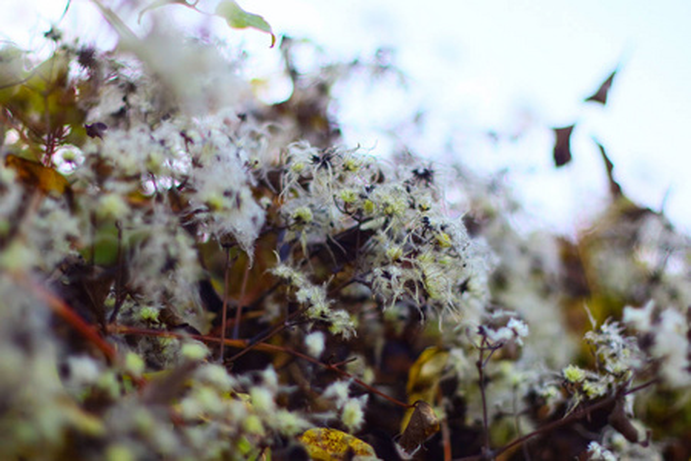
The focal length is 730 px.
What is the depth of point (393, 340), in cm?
46.0
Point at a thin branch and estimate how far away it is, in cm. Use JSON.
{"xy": [224, 303], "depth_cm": 33.3}
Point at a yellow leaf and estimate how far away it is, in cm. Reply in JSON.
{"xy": [424, 378], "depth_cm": 41.7}
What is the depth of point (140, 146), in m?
0.30
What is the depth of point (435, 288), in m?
0.35
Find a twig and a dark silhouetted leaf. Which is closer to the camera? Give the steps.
Twig: at (255, 346), depth ≈ 34.8 cm
Dark silhouetted leaf: at (610, 174), depth ≈ 42.5 cm
Comparison: 34.8 < 42.5
Closer to the camera: twig
